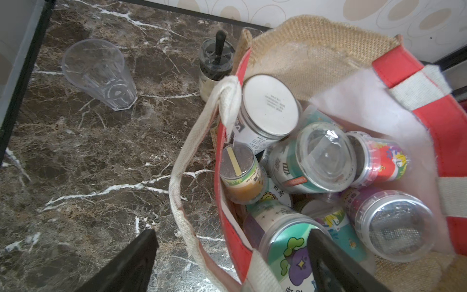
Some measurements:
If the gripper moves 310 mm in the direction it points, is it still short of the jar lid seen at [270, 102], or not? No.
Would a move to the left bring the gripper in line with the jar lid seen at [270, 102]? No.
